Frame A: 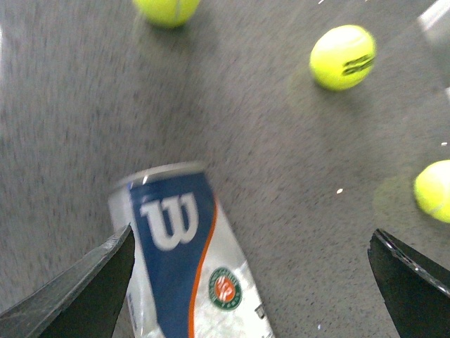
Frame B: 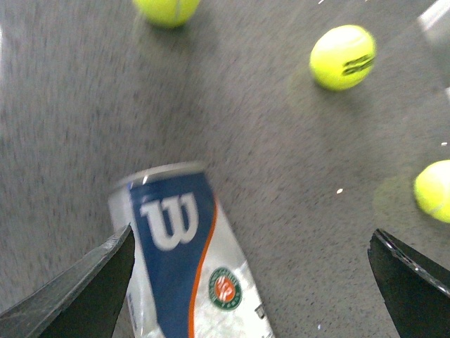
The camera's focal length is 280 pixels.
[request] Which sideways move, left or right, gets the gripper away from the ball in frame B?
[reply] Left.
